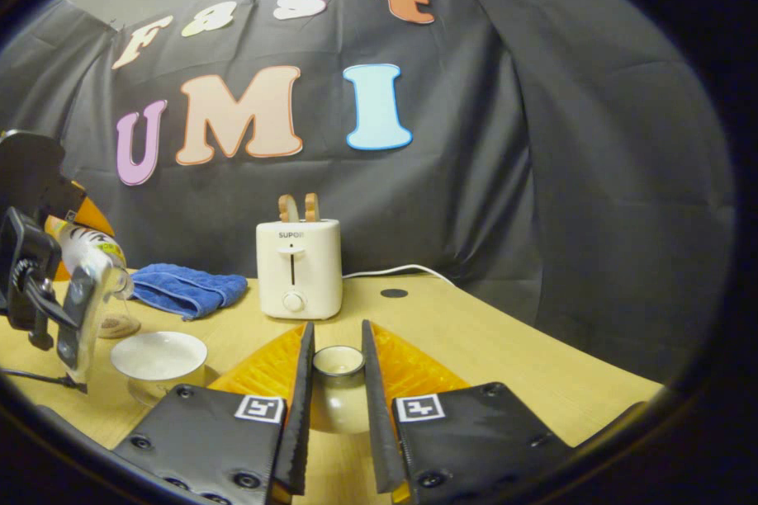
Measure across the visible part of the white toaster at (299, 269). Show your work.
Physical size ~ 14.4 cm
Edge pixels: (257, 272), (340, 268)
Size in the image = sqrt((340 - 257)**2 + (272 - 268)**2) = 83 px
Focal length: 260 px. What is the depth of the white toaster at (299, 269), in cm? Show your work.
Depth = focal length * physical size / size in the image = 260 * 14.4 / 83 = 45.1 cm
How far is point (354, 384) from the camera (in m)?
0.101
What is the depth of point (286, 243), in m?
0.422
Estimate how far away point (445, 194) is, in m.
0.677
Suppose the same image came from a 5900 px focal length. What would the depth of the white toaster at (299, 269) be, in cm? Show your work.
Depth = focal length * physical size / size in the image = 5900 * 14.4 / 83 = 1023.6 cm
